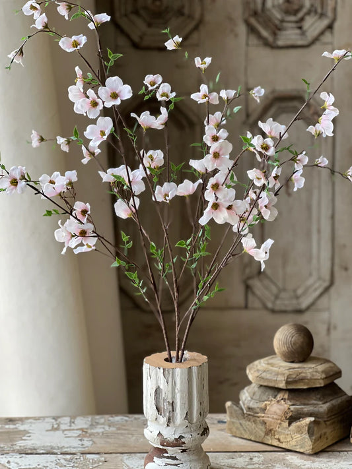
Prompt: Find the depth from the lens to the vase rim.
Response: About 132 cm.

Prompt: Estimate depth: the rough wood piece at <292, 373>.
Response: About 147 cm.

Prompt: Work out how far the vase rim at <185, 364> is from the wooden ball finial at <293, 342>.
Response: About 25 cm.

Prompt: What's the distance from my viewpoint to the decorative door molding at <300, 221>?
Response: About 191 cm.

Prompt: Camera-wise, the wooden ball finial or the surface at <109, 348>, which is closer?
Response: The wooden ball finial.

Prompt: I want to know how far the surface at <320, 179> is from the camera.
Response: About 190 cm.

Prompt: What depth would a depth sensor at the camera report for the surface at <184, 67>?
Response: About 188 cm.

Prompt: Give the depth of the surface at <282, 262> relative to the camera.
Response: About 192 cm.

